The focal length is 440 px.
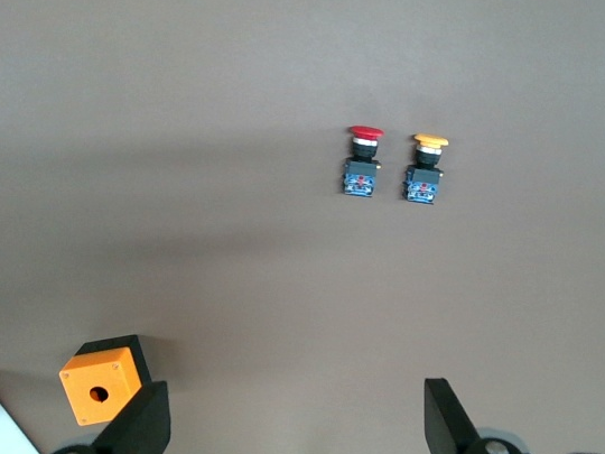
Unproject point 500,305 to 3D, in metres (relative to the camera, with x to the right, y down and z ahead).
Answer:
(0.269, 0.107, 0.573)

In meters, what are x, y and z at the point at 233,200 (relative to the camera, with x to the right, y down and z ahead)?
(-0.082, -0.032, 0.526)

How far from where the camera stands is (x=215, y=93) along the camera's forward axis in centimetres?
49.2

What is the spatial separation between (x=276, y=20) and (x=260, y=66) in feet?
0.17

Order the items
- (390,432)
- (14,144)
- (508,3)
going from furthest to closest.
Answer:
1. (390,432)
2. (14,144)
3. (508,3)

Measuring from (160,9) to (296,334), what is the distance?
41.5 centimetres

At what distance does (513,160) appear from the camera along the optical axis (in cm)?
52.0

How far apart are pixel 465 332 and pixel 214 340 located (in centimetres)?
33.9

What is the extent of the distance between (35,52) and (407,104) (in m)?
0.41

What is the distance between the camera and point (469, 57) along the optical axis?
48.6 cm

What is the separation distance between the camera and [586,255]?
0.56 m

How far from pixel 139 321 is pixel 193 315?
69 mm

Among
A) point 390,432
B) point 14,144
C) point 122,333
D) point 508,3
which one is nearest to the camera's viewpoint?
point 508,3

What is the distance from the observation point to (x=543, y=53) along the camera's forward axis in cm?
48.5

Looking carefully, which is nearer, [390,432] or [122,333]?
[122,333]

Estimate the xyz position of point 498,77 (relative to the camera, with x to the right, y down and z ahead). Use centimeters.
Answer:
(22.8, -17.4, 49.2)

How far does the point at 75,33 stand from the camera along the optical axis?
0.47 m

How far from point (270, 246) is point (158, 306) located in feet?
0.54

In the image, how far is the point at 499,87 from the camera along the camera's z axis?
495mm

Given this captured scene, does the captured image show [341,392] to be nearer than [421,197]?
No

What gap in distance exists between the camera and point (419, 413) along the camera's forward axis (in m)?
0.62

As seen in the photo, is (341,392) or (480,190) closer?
(480,190)

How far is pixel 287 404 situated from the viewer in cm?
60.6
